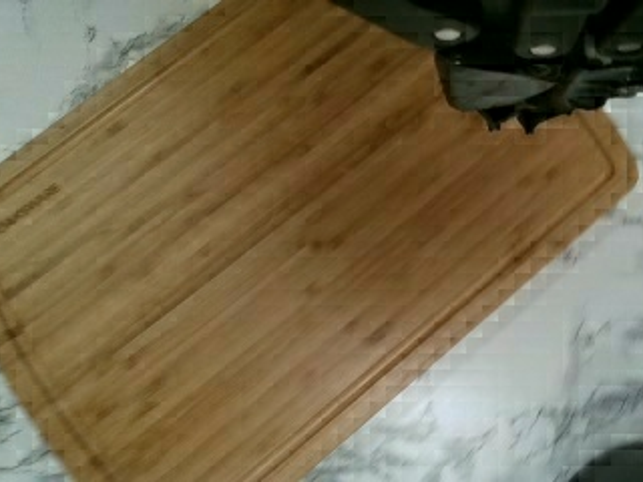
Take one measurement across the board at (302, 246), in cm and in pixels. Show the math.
Actual size ≈ 29.6 cm
Endpoints: (155, 50), (406, 384)
Size in pixels = √((406 − 155)² + (384 − 50)²) = 418 px
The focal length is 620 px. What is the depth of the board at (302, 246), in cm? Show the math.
Distance from the camera = focal length × actual size ÷ size in pixels = 620 × 29.6 ÷ 418 = 43.9 cm
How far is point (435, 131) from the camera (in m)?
0.432
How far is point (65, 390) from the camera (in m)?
0.397
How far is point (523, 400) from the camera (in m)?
0.408
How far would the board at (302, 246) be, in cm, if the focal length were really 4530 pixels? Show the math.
Distance from the camera = focal length × actual size ÷ size in pixels = 4530 × 29.6 ÷ 418 = 320.8 cm
